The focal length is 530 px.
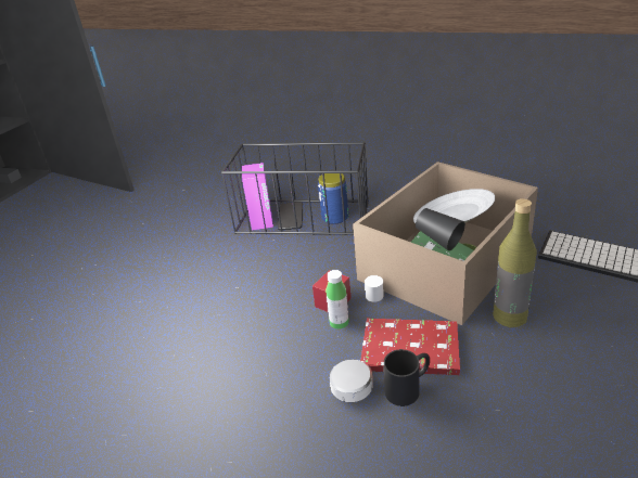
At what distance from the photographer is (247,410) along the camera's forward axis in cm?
105.6

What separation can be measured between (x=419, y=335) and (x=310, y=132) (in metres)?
1.279

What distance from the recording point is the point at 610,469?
863mm

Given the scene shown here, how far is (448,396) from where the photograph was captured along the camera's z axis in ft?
3.362

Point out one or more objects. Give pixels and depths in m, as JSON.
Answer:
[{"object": "can", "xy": [351, 380], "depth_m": 1.040}, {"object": "bottle", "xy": [336, 300], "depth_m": 1.168}, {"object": "book", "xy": [412, 339], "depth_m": 1.135}]

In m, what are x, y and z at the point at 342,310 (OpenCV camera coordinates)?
(0.053, 0.160, 1.186)

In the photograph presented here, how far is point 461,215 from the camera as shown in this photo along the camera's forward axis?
1333 mm

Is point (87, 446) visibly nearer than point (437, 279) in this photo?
Yes

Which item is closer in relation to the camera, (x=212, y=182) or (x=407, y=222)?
(x=407, y=222)

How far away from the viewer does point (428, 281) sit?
118.3 cm

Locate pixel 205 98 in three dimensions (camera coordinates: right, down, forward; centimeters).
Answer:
(-57.9, -72.4, 272.0)

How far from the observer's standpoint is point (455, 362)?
106.9cm

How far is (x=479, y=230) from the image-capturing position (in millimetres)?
1479

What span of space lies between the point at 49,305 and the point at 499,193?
1207 millimetres

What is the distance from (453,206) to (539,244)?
0.261 meters

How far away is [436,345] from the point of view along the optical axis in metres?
1.114

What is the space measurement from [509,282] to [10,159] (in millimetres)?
1942
